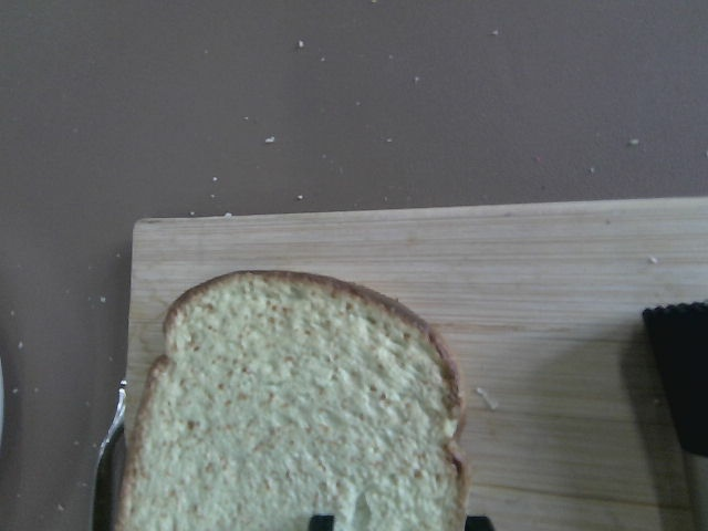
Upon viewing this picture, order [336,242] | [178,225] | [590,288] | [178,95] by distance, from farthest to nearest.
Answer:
[178,95]
[178,225]
[336,242]
[590,288]

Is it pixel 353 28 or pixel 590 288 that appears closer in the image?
pixel 590 288

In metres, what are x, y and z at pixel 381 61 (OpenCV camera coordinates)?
(0.010, -0.079, 0.200)

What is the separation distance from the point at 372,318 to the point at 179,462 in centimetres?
8.2

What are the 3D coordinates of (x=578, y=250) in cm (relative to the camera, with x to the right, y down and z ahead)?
(6.8, -0.4, 15.6)

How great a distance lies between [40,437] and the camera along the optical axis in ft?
0.766

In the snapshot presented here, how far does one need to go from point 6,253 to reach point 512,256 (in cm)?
23.7

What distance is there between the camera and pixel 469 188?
185 mm

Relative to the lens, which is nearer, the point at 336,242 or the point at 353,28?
the point at 336,242

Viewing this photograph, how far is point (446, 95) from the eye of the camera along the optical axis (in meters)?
0.191

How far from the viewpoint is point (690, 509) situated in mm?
140

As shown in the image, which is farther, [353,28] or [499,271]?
[353,28]

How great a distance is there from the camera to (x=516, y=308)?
0.523 feet

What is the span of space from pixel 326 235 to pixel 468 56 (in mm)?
85

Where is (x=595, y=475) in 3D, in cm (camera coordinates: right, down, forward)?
(7.0, 6.2, 14.9)

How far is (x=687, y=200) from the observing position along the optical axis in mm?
149

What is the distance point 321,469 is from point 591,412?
0.270 ft

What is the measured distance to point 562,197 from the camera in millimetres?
175

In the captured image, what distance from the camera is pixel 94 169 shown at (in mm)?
237

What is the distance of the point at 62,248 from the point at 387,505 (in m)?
0.188

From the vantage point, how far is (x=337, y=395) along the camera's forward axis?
0.156m

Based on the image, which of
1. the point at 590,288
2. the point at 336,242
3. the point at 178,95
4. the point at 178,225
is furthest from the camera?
the point at 178,95

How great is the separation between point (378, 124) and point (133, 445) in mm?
146
